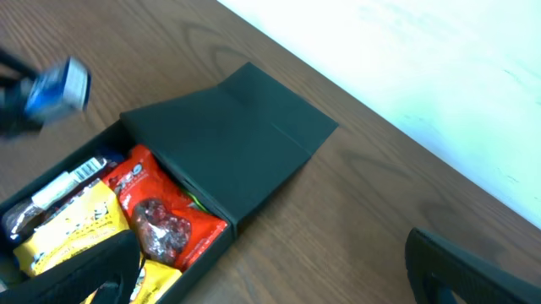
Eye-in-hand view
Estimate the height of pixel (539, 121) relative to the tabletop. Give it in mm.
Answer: ~122mm
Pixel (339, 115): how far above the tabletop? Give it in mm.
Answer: ~0mm
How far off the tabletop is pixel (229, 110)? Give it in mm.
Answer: ~16mm
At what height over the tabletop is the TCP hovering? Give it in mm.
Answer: ~274mm
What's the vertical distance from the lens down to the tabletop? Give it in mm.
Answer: ~374mm
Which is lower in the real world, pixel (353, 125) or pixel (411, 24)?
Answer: pixel (353, 125)
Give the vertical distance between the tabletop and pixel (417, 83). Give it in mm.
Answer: ~76mm
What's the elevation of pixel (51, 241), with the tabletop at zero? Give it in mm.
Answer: ~61mm
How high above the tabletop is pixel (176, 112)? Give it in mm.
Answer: ~51mm
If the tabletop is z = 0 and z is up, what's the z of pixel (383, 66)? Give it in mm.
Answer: ~70mm
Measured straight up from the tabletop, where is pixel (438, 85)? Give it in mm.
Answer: ~92mm
